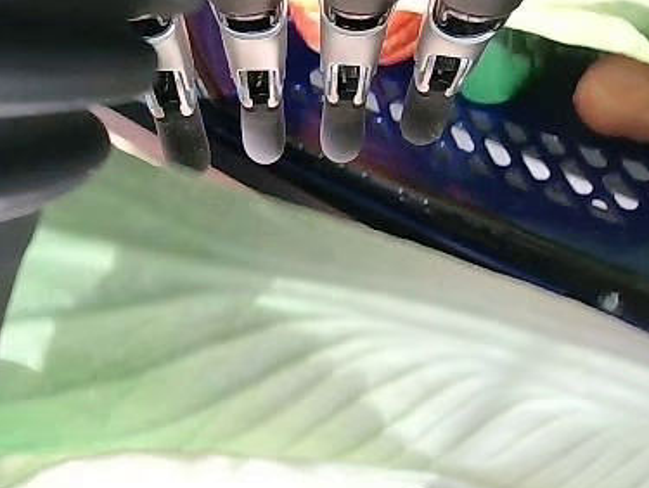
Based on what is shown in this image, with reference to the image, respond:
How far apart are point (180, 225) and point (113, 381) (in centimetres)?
3.2

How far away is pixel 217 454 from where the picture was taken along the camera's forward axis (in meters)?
0.117

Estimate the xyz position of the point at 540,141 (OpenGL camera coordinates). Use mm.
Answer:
(159, 76, -418)

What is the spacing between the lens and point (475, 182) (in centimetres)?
41.8

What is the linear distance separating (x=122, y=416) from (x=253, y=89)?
9.1 centimetres

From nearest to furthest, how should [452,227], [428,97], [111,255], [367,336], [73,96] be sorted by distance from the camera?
[73,96]
[111,255]
[367,336]
[428,97]
[452,227]

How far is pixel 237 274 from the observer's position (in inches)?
3.97

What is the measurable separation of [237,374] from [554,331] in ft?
0.277

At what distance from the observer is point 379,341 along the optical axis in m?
0.128

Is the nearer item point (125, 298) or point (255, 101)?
point (125, 298)

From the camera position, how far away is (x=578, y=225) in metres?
0.383

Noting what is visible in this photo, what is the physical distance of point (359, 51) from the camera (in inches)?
5.75

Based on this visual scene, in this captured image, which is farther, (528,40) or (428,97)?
(528,40)

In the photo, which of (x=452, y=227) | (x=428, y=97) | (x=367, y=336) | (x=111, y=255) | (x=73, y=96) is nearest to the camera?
(x=73, y=96)

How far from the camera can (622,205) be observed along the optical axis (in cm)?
38.5

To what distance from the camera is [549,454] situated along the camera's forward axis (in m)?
0.143

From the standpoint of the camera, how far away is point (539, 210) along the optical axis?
39.6 centimetres

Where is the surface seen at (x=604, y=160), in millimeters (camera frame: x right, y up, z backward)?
(198, 59, -401)

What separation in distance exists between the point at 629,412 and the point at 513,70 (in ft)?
1.009

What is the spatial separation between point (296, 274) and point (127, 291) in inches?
1.35

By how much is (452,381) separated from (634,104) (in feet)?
1.054

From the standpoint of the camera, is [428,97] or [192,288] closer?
[192,288]

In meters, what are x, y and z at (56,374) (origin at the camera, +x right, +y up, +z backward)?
(-0.050, -0.024, -0.098)
